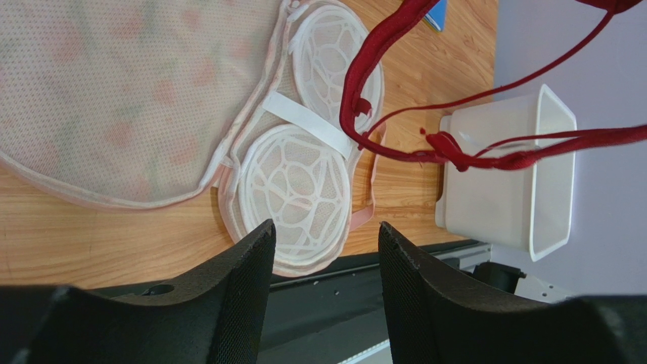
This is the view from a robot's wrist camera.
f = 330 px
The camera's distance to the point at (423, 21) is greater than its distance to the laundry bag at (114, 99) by 12 in.
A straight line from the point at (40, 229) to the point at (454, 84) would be 26 in long.
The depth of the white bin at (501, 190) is 21 in.
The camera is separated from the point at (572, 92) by 29 in.
